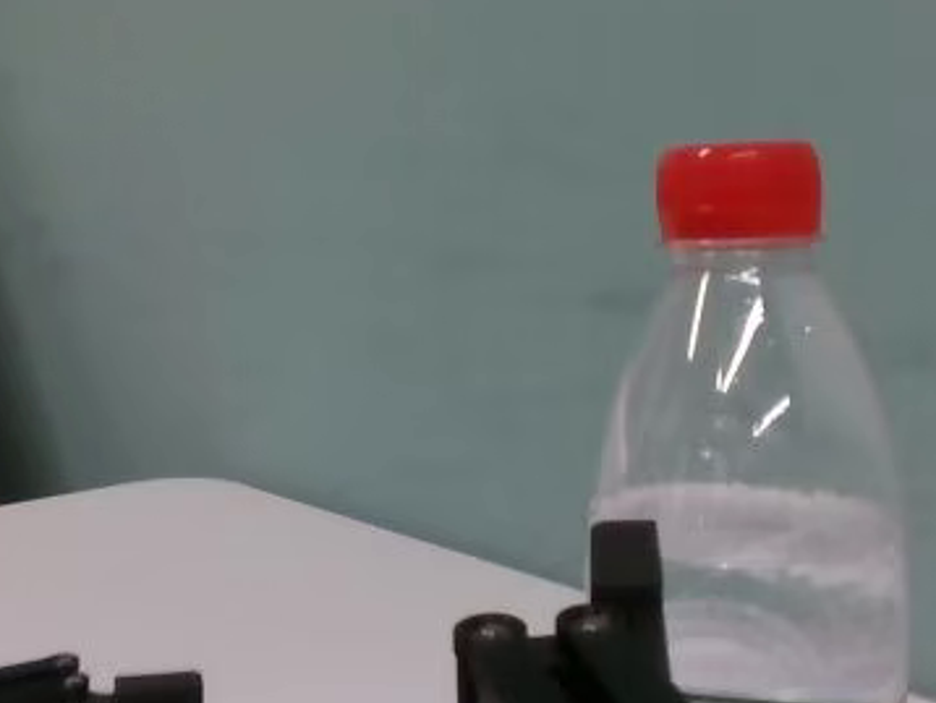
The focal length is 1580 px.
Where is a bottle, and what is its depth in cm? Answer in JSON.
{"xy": [749, 442], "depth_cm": 29.3}
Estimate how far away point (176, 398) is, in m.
1.08
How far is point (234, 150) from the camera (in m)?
0.98
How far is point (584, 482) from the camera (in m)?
0.77
